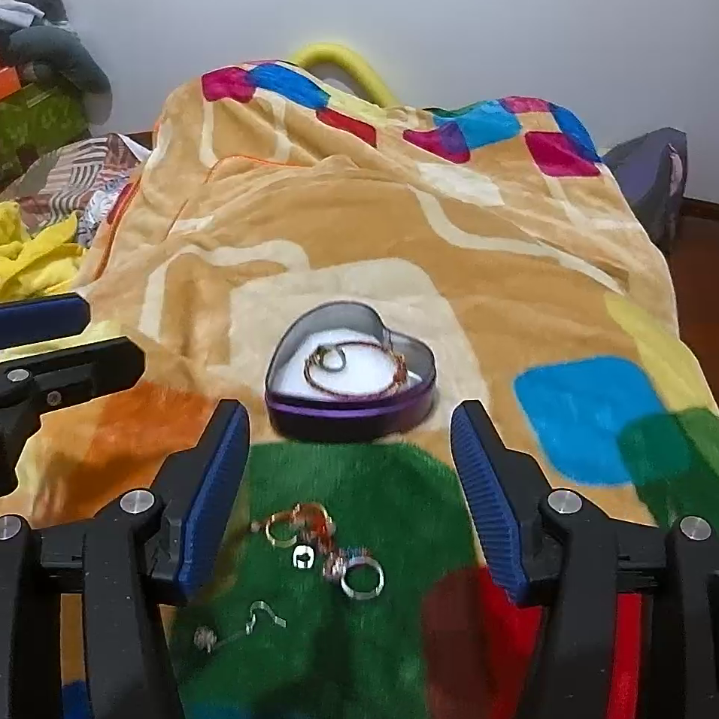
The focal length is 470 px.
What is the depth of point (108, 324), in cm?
30.6
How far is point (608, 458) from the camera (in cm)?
22.8
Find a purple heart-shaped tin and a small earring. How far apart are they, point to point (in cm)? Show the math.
Purple heart-shaped tin: pixel (353, 408), depth ≈ 24.7 cm
Small earring: pixel (205, 638), depth ≈ 16.6 cm
Gap across the image ≈ 12.0 cm
Depth gap = 24.7 − 16.6 = 8.1 cm
Distance = √(gap across the image² + depth gap²) = √(12.0² + 8.1²) = 14.5 cm
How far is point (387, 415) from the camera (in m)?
0.251
